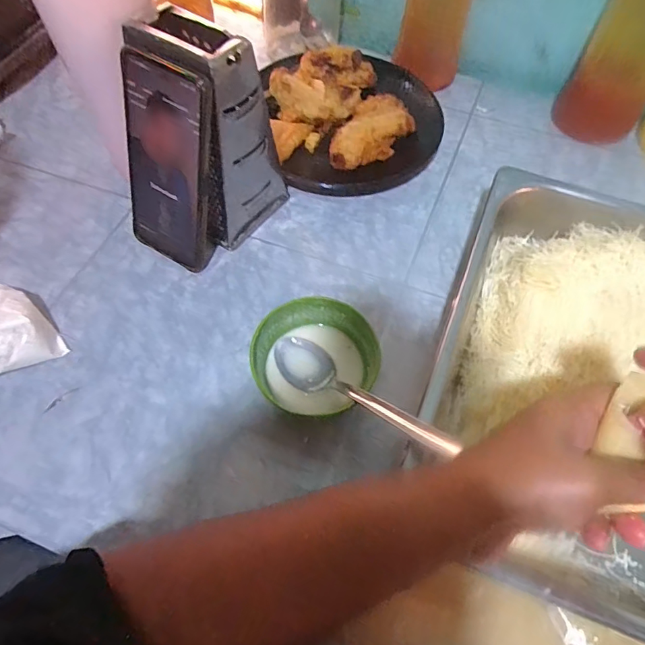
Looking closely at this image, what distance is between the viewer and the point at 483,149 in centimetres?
51.9

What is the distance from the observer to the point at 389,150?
1.584ft

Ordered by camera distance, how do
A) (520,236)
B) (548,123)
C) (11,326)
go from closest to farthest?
(11,326)
(520,236)
(548,123)

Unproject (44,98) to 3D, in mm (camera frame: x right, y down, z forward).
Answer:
(-318, -256, 541)

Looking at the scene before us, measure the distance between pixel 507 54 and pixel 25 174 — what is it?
0.562 meters

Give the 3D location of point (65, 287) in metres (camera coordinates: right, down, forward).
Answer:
(-0.231, -0.032, 0.427)

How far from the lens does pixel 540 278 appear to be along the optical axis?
36.5cm

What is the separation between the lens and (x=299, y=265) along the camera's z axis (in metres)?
0.439

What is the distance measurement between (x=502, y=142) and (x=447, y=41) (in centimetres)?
13.5

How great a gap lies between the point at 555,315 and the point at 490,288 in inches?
2.26

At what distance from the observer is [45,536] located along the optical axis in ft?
1.064

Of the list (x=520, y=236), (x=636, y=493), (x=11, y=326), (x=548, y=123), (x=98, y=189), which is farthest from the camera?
(x=548, y=123)

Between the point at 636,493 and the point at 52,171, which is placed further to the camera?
the point at 52,171

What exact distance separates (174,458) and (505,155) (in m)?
0.448

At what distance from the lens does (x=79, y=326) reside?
409mm

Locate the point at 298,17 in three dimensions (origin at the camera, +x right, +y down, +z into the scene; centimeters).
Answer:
(-2.8, -36.4, 56.2)

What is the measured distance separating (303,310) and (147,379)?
0.140 metres

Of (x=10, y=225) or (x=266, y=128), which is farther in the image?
(x=10, y=225)

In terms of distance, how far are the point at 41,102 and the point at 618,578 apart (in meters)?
0.698

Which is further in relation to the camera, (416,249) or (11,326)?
(416,249)

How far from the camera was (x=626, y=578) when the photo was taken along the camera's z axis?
12.39 inches

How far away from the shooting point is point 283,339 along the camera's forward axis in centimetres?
38.0

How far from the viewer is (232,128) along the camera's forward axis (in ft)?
1.193
